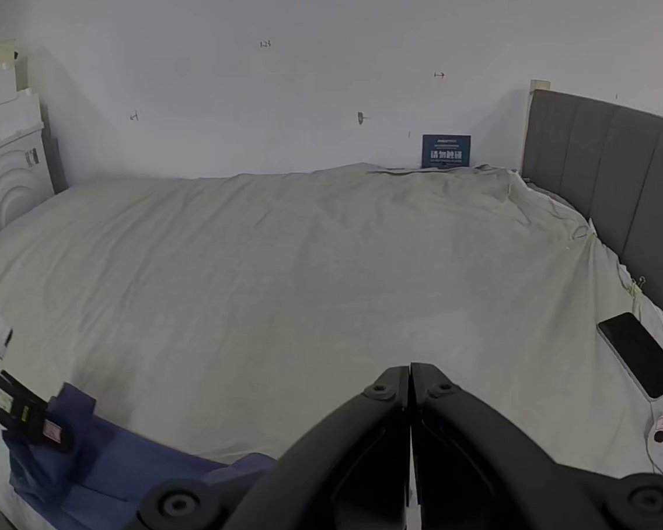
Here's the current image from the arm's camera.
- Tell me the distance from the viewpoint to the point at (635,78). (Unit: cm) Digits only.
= 75.9
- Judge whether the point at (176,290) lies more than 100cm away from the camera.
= no
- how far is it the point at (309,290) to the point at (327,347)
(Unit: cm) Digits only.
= 12.9
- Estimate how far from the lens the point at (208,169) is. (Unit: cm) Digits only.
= 127.4
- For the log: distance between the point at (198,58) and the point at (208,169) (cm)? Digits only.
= 43.8
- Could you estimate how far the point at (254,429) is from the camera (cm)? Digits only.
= 35.7
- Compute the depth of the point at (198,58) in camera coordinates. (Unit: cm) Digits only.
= 104.0
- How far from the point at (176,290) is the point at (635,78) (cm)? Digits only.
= 165.4
